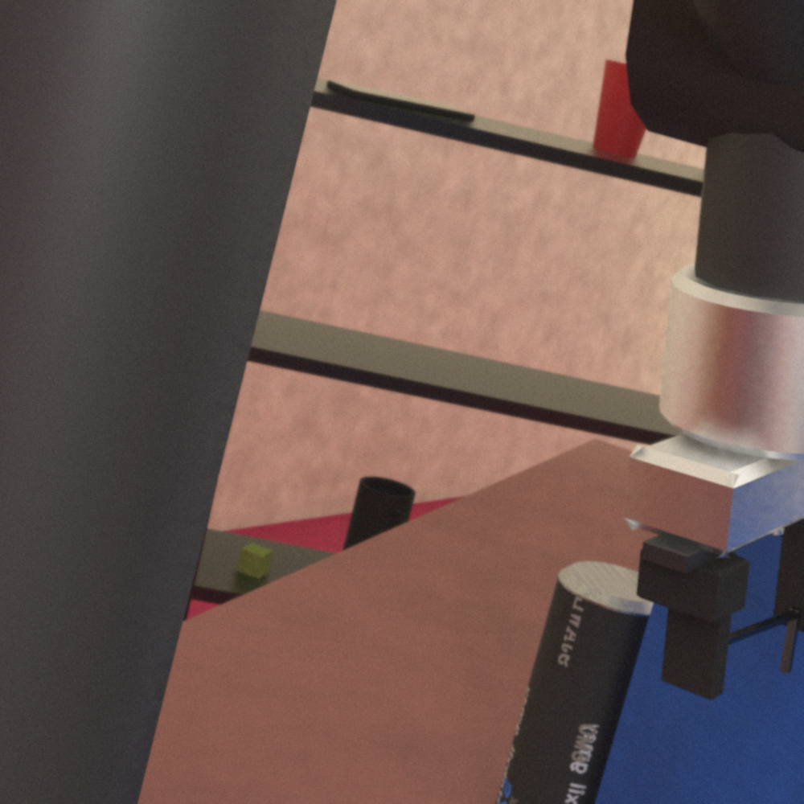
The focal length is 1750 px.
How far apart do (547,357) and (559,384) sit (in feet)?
8.637

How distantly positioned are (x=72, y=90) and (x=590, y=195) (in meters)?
4.400

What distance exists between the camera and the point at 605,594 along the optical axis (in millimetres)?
751

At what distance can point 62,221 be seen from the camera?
0.731 ft

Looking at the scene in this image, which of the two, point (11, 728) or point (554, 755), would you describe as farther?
point (554, 755)

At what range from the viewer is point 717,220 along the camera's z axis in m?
0.501

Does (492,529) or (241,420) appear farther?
(241,420)

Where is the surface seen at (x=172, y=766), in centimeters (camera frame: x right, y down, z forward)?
(-10.5, 16.6, 79.5)

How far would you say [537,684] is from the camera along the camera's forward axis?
0.773 metres

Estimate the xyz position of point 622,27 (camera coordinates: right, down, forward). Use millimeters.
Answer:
(558, -945, 4412)

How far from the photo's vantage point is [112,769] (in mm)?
254

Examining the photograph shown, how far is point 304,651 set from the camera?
96.2 cm

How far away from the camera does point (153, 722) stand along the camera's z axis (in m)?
0.262

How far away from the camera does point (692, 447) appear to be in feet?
1.666

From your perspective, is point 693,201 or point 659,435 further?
point 693,201

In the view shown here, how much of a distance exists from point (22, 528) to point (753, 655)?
0.459 metres

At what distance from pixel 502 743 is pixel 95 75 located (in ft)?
2.385
